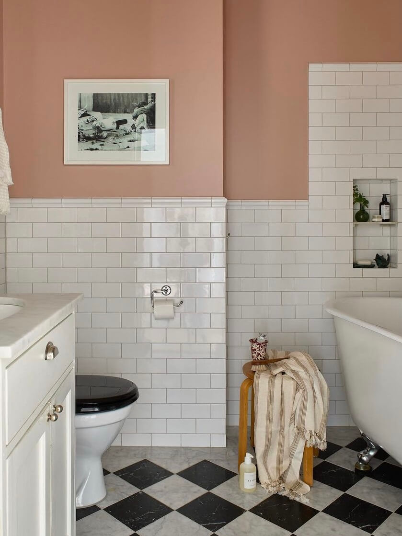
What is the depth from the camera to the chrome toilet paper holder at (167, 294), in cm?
284.4
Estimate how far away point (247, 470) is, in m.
2.346
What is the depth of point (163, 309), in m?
2.740
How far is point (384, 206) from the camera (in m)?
3.209
